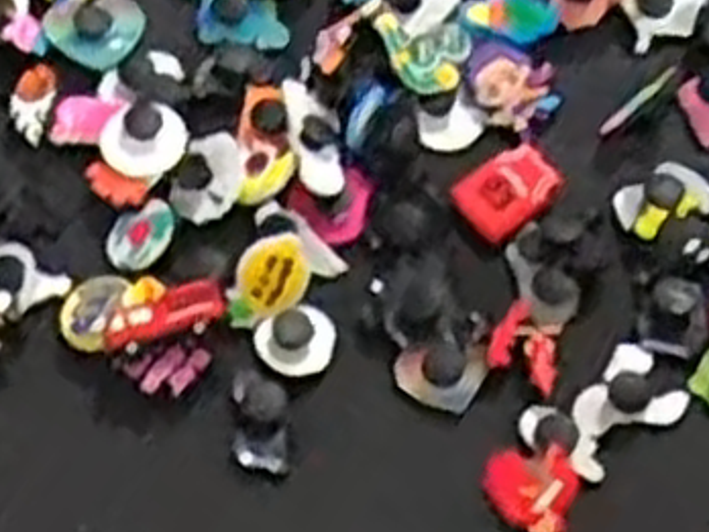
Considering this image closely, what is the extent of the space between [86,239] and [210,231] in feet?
0.12

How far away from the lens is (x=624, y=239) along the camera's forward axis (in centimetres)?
40.1

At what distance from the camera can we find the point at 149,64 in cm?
44.2

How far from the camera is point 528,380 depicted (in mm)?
387

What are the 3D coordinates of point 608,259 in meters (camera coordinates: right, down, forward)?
(0.071, -0.002, 0.400)

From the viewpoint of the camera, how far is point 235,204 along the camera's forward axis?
1.378 ft

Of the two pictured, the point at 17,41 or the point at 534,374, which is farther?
the point at 17,41

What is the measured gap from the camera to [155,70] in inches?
17.35

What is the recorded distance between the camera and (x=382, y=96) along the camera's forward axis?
418 mm

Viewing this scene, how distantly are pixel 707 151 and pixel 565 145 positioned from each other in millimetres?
42

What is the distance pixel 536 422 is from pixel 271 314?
0.08 m

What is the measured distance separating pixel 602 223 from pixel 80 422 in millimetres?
154

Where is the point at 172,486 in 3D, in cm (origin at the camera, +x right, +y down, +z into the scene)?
(-4.8, 5.8, 38.9)

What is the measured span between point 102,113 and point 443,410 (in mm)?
140

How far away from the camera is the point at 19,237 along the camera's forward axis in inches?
16.78

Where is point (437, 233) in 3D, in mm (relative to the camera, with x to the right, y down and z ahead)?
(24, -9, 406)

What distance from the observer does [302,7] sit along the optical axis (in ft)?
1.47

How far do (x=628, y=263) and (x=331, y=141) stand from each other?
0.09 m

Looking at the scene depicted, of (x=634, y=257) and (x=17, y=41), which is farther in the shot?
(x=17, y=41)

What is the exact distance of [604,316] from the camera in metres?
0.40

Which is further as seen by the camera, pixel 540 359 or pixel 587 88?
pixel 587 88
